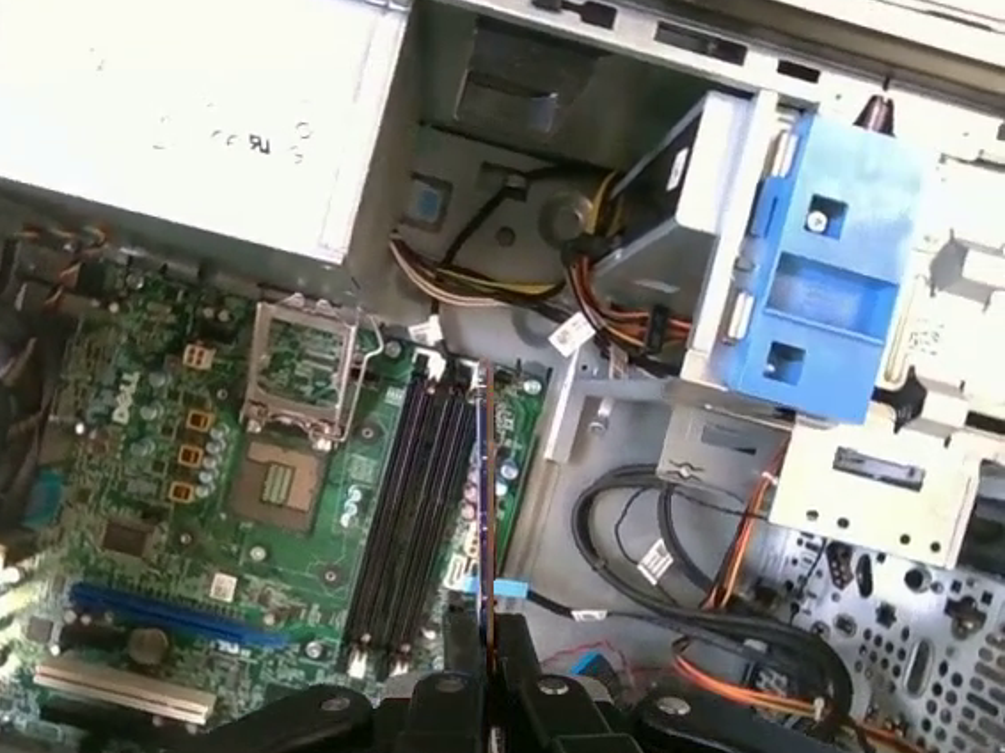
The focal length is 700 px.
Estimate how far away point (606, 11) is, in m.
0.195
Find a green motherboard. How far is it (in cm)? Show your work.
Pixel: (194, 498)
Opposite edges: (174, 685), (283, 302)
Size in the image = √((283 − 174)² + (685 − 302)²) = 398 px
Actual size ≈ 20.2 cm
Distance = focal length × actual size / size in the image = 700 × 20.2 / 398 = 35.5 cm
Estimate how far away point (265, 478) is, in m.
0.350
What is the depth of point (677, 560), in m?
0.339
